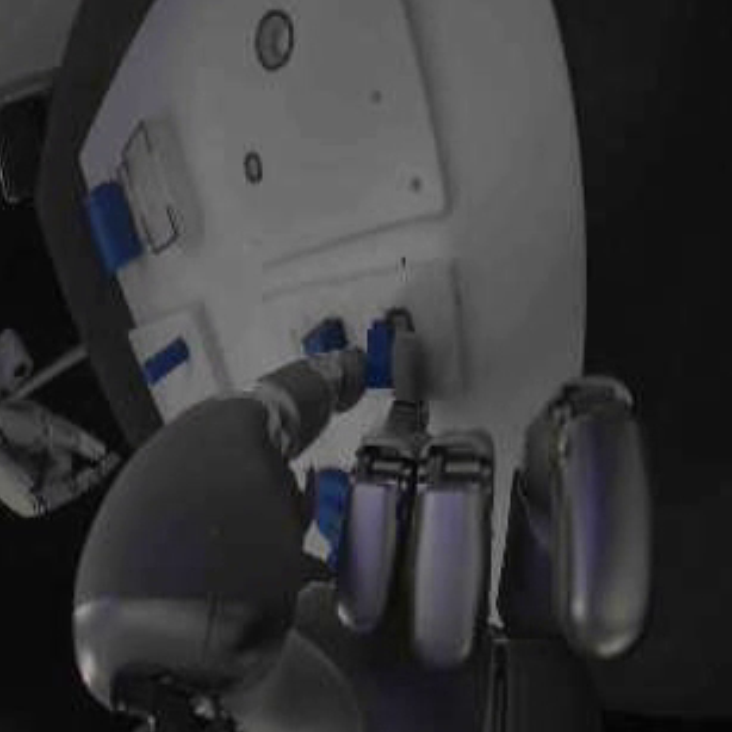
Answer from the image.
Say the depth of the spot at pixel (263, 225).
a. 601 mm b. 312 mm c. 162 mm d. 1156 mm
c.
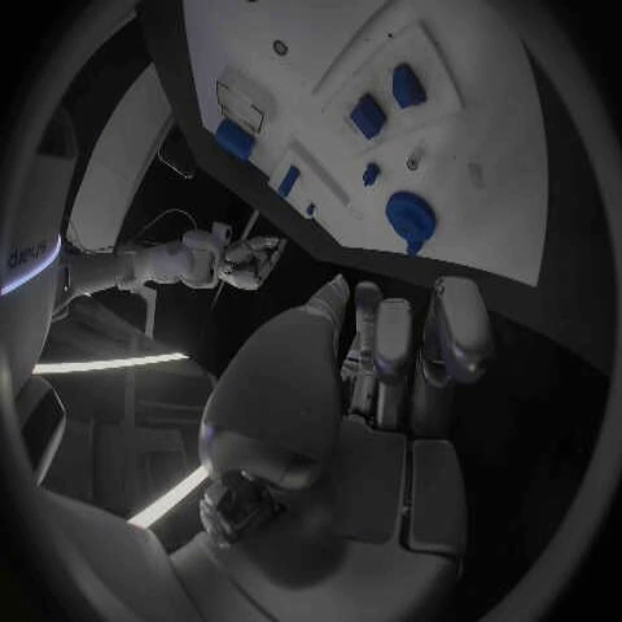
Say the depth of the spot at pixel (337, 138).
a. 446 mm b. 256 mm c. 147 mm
c.
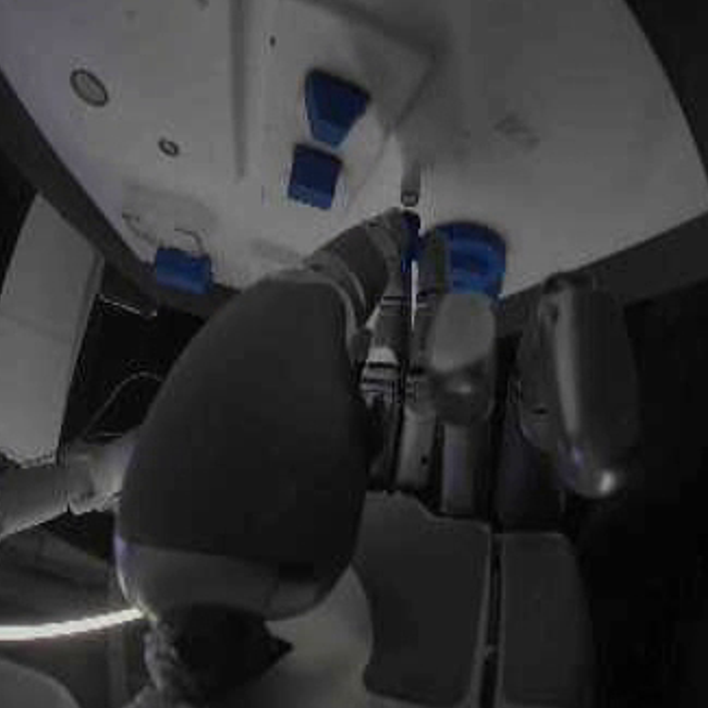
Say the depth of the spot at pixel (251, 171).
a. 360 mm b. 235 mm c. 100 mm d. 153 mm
d.
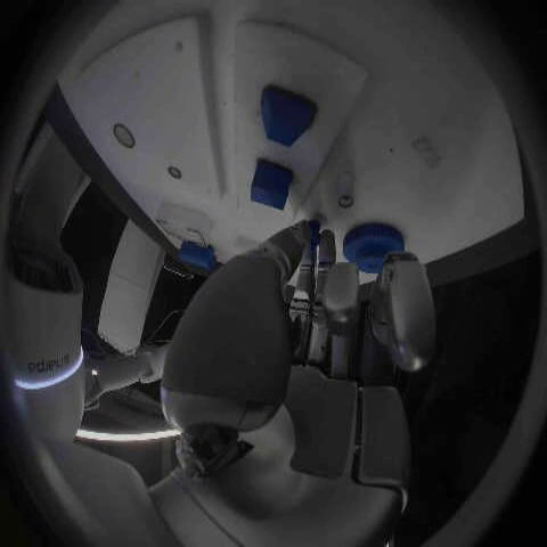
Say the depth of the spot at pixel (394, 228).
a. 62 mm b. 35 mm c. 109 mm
c.
